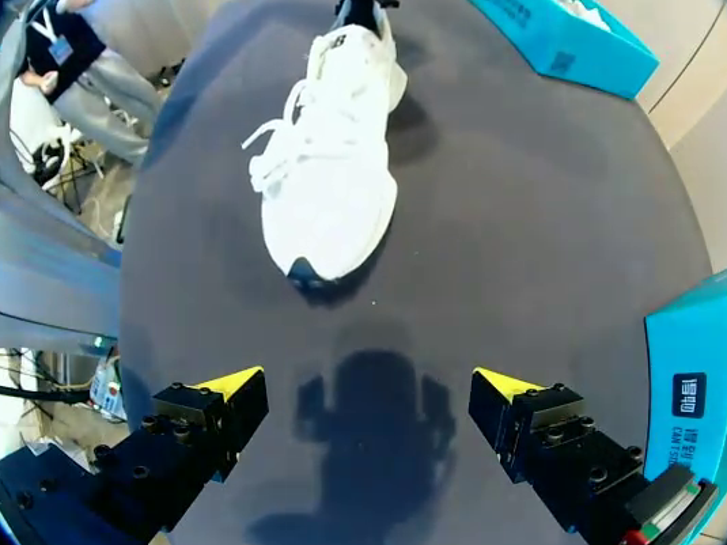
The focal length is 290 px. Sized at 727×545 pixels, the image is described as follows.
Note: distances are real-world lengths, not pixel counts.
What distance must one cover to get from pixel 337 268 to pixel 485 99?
313 millimetres

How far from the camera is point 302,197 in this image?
0.605 feet

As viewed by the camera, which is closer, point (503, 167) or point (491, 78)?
point (503, 167)

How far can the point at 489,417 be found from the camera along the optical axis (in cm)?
8.9

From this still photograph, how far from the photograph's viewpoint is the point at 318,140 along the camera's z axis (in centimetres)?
18.0

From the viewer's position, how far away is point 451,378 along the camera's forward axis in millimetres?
227

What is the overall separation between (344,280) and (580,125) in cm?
41.5

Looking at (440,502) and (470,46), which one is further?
(470,46)

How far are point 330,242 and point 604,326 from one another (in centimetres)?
29.7

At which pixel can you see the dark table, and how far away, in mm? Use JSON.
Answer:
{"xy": [529, 205], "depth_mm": 264}

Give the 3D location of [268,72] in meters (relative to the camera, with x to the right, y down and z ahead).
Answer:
(-0.146, -0.302, 0.339)

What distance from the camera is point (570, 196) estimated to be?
266 mm

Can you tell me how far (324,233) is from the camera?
0.605 ft

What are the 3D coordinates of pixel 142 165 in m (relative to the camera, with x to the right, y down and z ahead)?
(-0.333, -0.159, 0.310)

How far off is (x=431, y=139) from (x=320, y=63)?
0.504 feet

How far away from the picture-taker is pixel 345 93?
0.589 feet

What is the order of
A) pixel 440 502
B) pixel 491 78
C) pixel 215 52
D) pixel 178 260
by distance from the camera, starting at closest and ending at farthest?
1. pixel 440 502
2. pixel 178 260
3. pixel 491 78
4. pixel 215 52

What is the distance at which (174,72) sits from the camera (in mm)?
1505
